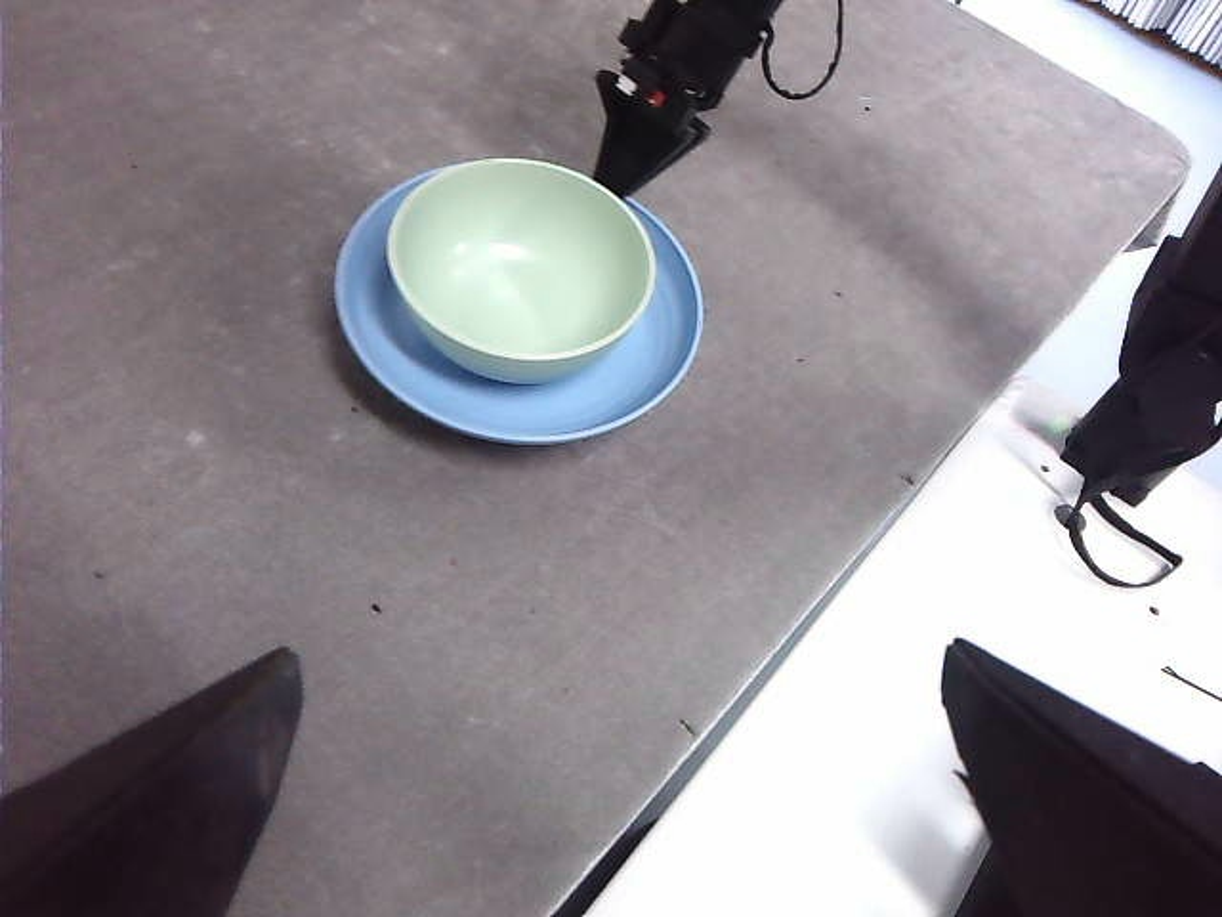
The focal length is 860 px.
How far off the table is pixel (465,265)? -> Its height is 1.1 inches.
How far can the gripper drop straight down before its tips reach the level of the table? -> The drop is 11.0 inches.
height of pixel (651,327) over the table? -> It's 0.9 inches up.
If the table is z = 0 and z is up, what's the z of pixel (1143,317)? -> It's 4.5 inches up.
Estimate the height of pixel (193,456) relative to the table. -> Its height is 0.0 inches.
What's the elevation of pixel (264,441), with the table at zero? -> It's 0.0 inches up.
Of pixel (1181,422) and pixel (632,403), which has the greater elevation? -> Pixel (1181,422) is higher.
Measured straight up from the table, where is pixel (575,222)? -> It's 2.1 inches up.
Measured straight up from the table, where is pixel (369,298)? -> It's 1.1 inches up.
